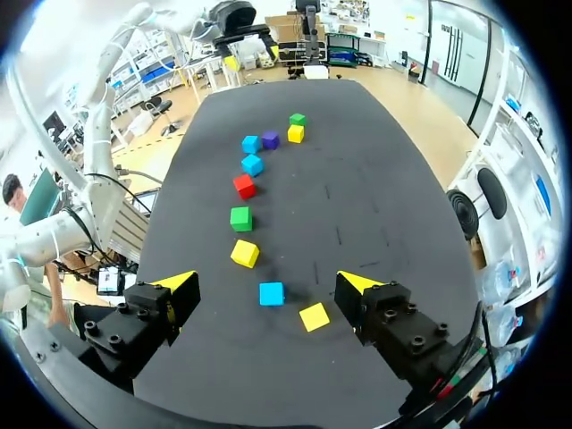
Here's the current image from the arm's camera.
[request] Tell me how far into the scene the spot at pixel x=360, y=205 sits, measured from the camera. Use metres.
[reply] Around 0.320 metres
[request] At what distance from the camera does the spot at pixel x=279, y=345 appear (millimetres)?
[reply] Around 214 millimetres
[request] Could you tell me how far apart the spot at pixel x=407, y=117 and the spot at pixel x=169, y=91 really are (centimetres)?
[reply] Around 462.2 centimetres
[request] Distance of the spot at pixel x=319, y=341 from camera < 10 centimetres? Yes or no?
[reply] No
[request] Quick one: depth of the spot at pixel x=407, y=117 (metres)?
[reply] Around 1.774 metres
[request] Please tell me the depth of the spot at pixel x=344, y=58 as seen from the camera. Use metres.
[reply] Around 3.024 metres
